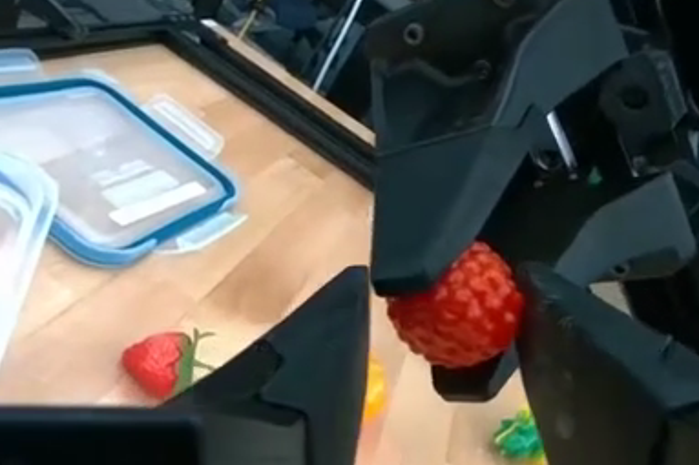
Does the bumpy red berry fit in 10 millimeters of space side to side? True or false?
false
What distance separates the bumpy red berry from the camera in mm? Use a full sentence.
The bumpy red berry lies at roughly 97 millimeters from the camera.
